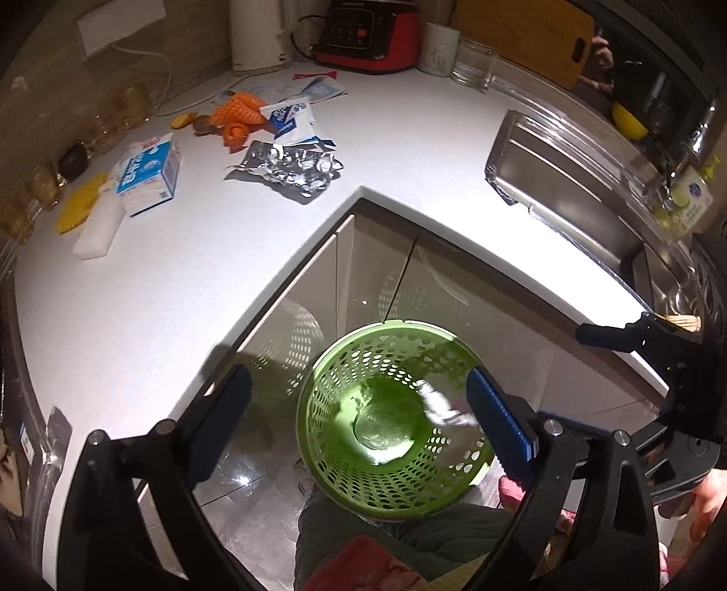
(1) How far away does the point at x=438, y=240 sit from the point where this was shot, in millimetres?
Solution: 284mm or so.
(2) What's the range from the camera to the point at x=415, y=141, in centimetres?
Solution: Approximately 32.2cm.
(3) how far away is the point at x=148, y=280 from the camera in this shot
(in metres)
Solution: About 0.204m.
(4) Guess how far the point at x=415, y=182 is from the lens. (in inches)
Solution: Estimated at 11.0in.
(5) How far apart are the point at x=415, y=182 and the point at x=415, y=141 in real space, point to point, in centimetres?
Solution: Just about 9.3cm.
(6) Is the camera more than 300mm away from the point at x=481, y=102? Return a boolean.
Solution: True
